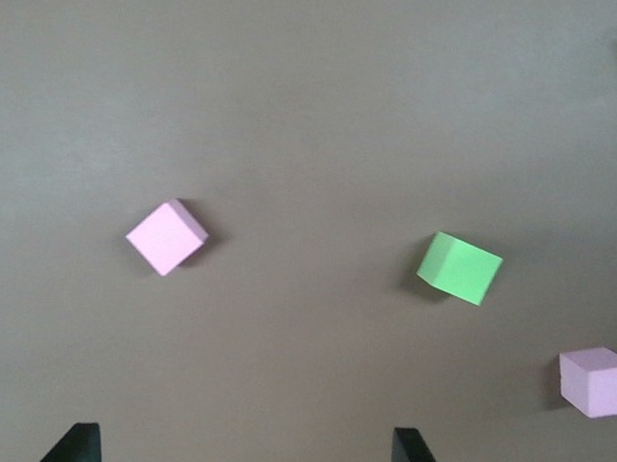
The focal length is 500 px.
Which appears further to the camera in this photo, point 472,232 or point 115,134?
point 472,232

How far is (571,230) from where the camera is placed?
2.098ft

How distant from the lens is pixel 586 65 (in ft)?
2.013

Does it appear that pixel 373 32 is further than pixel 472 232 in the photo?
No

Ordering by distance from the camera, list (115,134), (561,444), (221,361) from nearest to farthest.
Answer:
1. (115,134)
2. (221,361)
3. (561,444)

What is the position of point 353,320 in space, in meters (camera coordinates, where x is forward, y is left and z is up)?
(0.631, -0.056, -0.115)

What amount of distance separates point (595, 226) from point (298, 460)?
48.9cm

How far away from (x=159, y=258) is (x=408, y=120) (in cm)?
33.1

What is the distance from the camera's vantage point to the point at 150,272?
0.600m

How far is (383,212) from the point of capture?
0.616 meters

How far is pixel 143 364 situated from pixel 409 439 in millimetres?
546

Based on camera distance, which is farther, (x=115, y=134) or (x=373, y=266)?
(x=373, y=266)

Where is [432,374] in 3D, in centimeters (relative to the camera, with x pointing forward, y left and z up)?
(65.0, -16.3, -19.0)

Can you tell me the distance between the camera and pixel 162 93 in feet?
1.883

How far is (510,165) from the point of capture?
0.622 metres

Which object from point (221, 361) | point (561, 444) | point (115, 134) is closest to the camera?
point (115, 134)

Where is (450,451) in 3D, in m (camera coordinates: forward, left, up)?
(0.667, -0.194, -0.301)

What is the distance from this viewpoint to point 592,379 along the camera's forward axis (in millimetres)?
604

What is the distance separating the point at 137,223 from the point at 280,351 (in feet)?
0.787

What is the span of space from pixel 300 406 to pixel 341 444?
0.080 metres

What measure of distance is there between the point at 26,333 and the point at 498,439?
64.1 centimetres

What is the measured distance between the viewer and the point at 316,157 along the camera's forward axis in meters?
0.600

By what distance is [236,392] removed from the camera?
630mm
